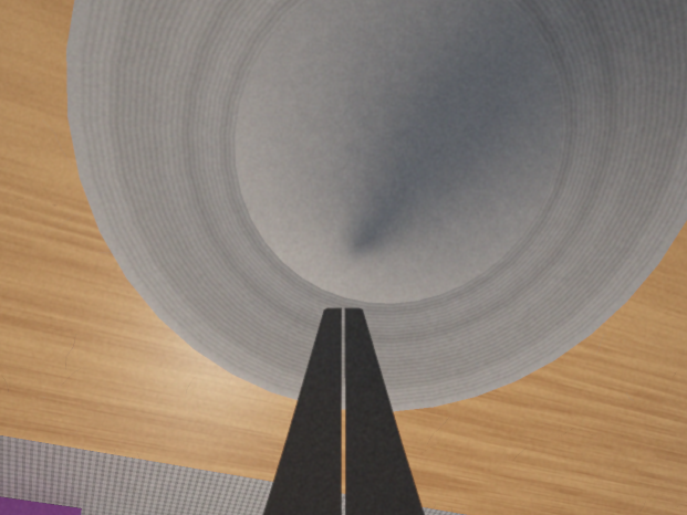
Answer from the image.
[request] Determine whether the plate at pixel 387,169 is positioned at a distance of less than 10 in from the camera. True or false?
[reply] true
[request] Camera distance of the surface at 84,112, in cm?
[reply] That's 10.3 cm.
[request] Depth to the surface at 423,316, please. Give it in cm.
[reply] The surface at 423,316 sits about 14.9 cm away.
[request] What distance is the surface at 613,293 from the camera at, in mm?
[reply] About 136 mm.
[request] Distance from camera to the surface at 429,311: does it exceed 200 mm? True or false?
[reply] false
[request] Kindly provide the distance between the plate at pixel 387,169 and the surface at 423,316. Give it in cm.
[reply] My estimate is 5.8 cm.
